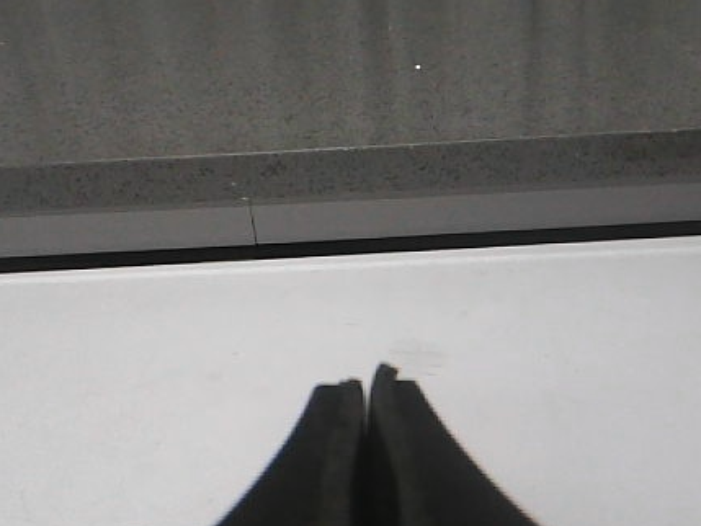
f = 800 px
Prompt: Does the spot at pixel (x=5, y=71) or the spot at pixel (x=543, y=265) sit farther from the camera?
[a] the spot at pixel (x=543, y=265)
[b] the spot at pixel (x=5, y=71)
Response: [b] the spot at pixel (x=5, y=71)

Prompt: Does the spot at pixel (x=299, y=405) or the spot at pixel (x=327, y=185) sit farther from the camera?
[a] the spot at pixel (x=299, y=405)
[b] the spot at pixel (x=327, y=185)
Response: [b] the spot at pixel (x=327, y=185)

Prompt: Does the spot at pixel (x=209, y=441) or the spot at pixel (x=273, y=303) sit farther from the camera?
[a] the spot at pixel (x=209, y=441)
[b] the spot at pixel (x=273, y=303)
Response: [b] the spot at pixel (x=273, y=303)

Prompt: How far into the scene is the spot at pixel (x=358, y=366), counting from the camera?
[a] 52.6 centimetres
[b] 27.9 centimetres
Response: [a] 52.6 centimetres

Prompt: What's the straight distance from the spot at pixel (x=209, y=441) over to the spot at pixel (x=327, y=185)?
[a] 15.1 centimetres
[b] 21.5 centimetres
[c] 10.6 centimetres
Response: [b] 21.5 centimetres

